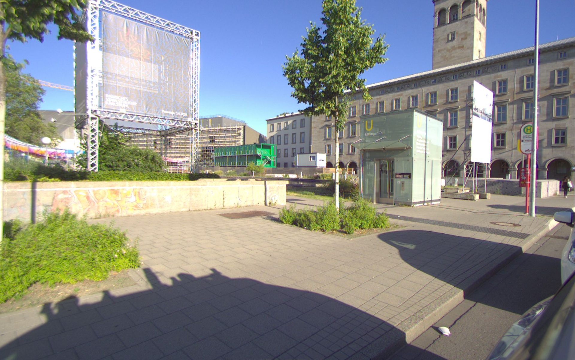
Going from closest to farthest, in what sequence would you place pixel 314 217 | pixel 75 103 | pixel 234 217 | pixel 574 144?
pixel 314 217 < pixel 234 217 < pixel 75 103 < pixel 574 144

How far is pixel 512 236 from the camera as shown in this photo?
7130 mm

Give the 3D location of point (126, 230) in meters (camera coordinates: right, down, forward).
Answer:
(-3.35, 1.10, 6.33)

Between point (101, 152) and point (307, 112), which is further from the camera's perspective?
point (101, 152)

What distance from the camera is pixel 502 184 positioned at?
968 inches

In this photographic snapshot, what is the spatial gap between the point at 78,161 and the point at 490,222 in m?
18.0

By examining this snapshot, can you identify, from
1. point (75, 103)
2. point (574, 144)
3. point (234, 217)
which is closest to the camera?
point (234, 217)

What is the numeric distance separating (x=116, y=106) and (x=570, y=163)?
60747 mm

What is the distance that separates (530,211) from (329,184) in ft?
33.6

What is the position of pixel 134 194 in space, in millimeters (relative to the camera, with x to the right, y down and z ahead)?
(-4209, 499, 8380)

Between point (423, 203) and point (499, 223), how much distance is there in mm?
5230

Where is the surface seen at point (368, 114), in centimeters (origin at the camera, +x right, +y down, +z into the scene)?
(429, -301, 1499)

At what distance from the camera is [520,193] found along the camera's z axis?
23684 mm

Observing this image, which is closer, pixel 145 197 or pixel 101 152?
pixel 145 197

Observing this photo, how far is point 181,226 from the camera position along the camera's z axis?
6932 millimetres

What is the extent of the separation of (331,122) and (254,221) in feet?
223

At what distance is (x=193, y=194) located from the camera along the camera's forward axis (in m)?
9.53

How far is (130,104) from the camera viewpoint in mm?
14261

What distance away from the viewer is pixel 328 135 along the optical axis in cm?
7461

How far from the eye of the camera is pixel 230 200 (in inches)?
411

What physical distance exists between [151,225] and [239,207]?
382 centimetres

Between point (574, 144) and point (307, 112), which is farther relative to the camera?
point (574, 144)

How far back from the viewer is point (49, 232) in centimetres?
450
